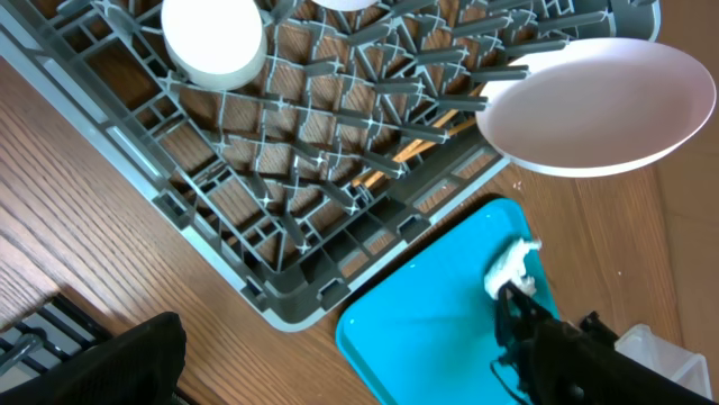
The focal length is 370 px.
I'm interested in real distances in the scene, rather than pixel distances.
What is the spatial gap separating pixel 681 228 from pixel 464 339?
1.465ft

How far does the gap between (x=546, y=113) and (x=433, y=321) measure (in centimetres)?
30.7

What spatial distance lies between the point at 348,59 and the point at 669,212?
2.098 feet

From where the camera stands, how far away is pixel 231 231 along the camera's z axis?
0.354 m

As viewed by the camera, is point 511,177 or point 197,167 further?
point 511,177

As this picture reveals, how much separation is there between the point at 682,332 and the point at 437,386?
641mm

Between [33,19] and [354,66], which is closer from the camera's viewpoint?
[33,19]

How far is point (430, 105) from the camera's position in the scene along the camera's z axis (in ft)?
1.307

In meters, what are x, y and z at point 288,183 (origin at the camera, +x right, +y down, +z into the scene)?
(-0.073, -0.020, 0.370)

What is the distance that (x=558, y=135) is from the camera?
0.331m

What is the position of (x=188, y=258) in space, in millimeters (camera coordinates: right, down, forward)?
(-172, 54, 363)

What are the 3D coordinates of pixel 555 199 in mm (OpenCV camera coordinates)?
(288, -6, 537)

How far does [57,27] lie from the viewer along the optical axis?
0.919 ft

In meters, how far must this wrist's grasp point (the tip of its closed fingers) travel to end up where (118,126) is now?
0.255

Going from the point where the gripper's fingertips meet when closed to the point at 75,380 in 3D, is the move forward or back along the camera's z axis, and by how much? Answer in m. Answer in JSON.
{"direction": "back", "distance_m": 0.035}

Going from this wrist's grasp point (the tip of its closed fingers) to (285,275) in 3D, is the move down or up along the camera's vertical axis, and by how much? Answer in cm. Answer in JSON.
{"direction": "down", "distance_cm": 4.1}

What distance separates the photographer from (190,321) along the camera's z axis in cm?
38.1

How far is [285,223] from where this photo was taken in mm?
361

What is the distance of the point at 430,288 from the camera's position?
1.610 ft

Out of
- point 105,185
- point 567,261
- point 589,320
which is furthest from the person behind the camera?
point 567,261

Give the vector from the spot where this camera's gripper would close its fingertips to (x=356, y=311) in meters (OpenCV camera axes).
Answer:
(-0.004, 0.099, 0.356)

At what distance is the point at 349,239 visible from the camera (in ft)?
1.251

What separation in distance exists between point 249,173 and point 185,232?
0.103 m

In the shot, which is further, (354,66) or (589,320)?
(589,320)

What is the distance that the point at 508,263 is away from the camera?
497 millimetres

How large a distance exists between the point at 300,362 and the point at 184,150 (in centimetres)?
28.3

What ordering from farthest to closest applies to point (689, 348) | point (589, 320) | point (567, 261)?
point (689, 348), point (567, 261), point (589, 320)
